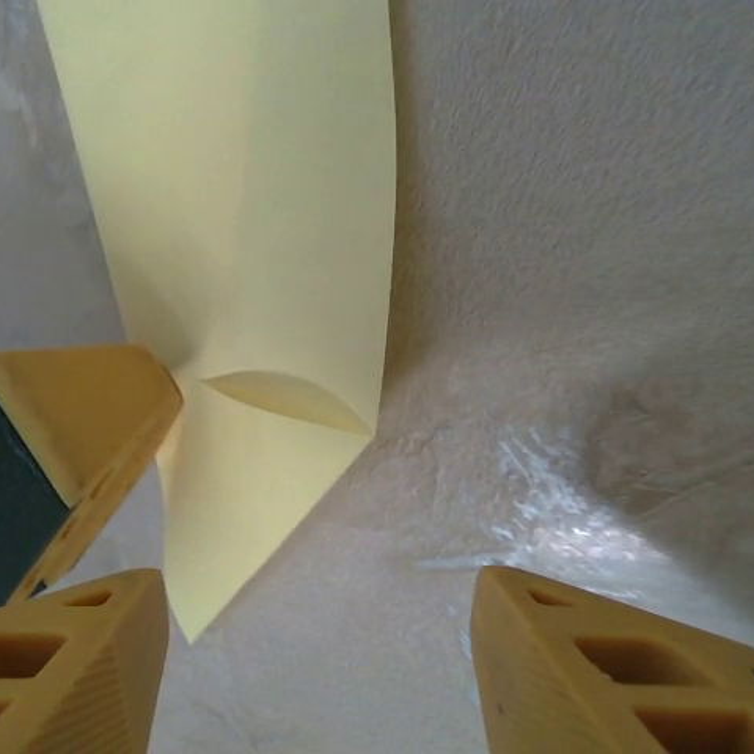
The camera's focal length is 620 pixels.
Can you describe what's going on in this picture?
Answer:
A pale yellow strip that looks like paper, with a crease near its pointed lower end, lies over a greyish-beige surface with a shiny patch. Two orange-yellow gripper fingers reach in from the bottom corners. Another orange-yellow piece with a dark part beside it touches or overlaps the strip at the left.
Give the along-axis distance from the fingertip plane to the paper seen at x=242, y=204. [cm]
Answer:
6.5 centimeters
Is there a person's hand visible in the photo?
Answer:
No, there is no hand in view.
